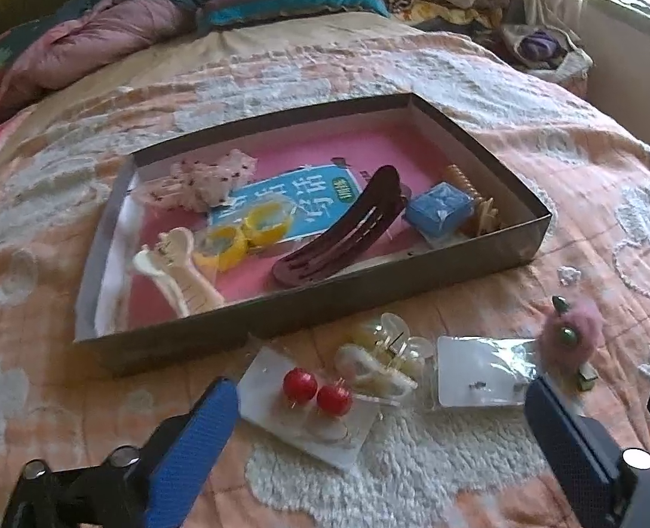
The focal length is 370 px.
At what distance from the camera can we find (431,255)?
0.631 feet

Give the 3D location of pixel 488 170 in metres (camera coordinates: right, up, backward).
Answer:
(0.126, 0.075, -0.262)

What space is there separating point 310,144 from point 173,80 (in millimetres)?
399

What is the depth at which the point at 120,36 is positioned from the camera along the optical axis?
0.900 meters

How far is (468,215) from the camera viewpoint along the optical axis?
0.240 meters

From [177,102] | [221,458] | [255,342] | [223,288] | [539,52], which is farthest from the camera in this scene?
[539,52]

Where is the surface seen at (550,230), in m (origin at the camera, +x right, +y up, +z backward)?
(0.176, 0.029, -0.250)

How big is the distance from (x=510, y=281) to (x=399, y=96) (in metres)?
0.238

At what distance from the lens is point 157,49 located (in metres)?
0.928

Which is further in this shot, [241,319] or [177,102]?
[177,102]

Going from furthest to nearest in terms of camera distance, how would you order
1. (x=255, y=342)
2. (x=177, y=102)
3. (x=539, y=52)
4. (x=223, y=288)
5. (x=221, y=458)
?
(x=539, y=52), (x=177, y=102), (x=223, y=288), (x=255, y=342), (x=221, y=458)

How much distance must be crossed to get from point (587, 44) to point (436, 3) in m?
0.754

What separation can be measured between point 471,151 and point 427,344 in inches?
7.21

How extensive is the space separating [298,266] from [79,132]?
508mm

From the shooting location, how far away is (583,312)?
0.170 meters

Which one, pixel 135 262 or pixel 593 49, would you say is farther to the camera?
pixel 593 49

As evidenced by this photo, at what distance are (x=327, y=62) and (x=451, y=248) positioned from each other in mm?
522

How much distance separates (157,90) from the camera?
535mm

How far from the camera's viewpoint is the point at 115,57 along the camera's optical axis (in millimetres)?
943

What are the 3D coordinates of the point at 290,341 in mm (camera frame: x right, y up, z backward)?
(-20, -43, -204)

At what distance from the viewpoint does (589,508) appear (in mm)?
53

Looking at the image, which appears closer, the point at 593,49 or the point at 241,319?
the point at 241,319

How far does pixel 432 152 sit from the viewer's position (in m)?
0.329
